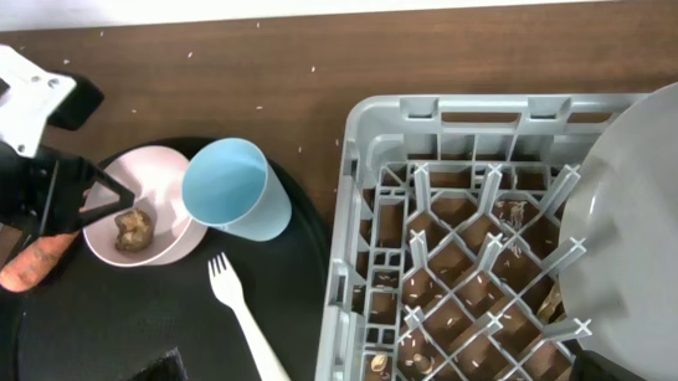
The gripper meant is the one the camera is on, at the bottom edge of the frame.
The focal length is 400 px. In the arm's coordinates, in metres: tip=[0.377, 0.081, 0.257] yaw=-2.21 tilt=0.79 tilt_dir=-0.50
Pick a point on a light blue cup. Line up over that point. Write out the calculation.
Light blue cup: pixel (235, 199)
Spot straight below the gripper: (417, 372)
Gap right in the image ~ -0.163 m
Gap up in the image ~ 0.151 m
Image right, in the arm's axes = (cos(yaw), sin(yaw)) = (cos(-2.21), sin(-2.21)) = (-0.597, -0.803)
Image up, in the arm's axes = (-sin(yaw), cos(yaw)) = (0.803, -0.597)
Move = gap right * image right + gap up * image up = -0.163 * (-0.597, -0.803) + 0.151 * (0.803, -0.597) = (0.219, 0.041) m
New position = tip + move = (0.377, 0.081) + (0.219, 0.041) = (0.596, 0.122) m
Distance to move = sqrt(0.219**2 + 0.041**2) = 0.223 m
Lined up already (within 0.02 m)? 0.223 >= 0.02, so no
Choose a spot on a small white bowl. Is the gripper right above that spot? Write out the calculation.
Small white bowl: pixel (147, 169)
Spot straight below the gripper: (417, 372)
Gap right in the image ~ -0.269 m
Gap up in the image ~ 0.194 m
Image right, in the arm's axes = (cos(yaw), sin(yaw)) = (cos(-2.21), sin(-2.21)) = (-0.597, -0.803)
Image up, in the arm's axes = (-sin(yaw), cos(yaw)) = (0.803, -0.597)
Move = gap right * image right + gap up * image up = -0.269 * (-0.597, -0.803) + 0.194 * (0.803, -0.597) = (0.316, 0.100) m
New position = tip + move = (0.377, 0.081) + (0.316, 0.100) = (0.693, 0.181) m
Distance to move = sqrt(0.316**2 + 0.100**2) = 0.331 m
Lined up (within 0.02 m)? 0.331 >= 0.02, so no
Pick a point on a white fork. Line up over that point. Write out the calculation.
White fork: pixel (224, 281)
Spot straight below the gripper: (417, 372)
Gap right in the image ~ -0.178 m
Gap up in the image ~ 0.080 m
Image right, in the arm's axes = (cos(yaw), sin(yaw)) = (cos(-2.21), sin(-2.21)) = (-0.597, -0.803)
Image up, in the arm's axes = (-sin(yaw), cos(yaw)) = (0.803, -0.597)
Move = gap right * image right + gap up * image up = -0.178 * (-0.597, -0.803) + 0.080 * (0.803, -0.597) = (0.171, 0.095) m
New position = tip + move = (0.377, 0.081) + (0.171, 0.095) = (0.548, 0.176) m
Distance to move = sqrt(0.171**2 + 0.095**2) = 0.196 m
Lined up already (within 0.02 m)? 0.196 >= 0.02, so no
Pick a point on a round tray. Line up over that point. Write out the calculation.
Round tray: pixel (72, 335)
Spot straight below the gripper: (417, 372)
Gap right in the image ~ -0.338 m
Gap up in the image ~ 0.031 m
Image right, in the arm's axes = (cos(yaw), sin(yaw)) = (cos(-2.21), sin(-2.21)) = (-0.597, -0.803)
Image up, in the arm's axes = (-sin(yaw), cos(yaw)) = (0.803, -0.597)
Move = gap right * image right + gap up * image up = -0.338 * (-0.597, -0.803) + 0.031 * (0.803, -0.597) = (0.227, 0.253) m
New position = tip + move = (0.377, 0.081) + (0.227, 0.253) = (0.604, 0.334) m
Distance to move = sqrt(0.227**2 + 0.253**2) = 0.340 m
Lined up already (within 0.02 m)? 0.340 >= 0.02, so no
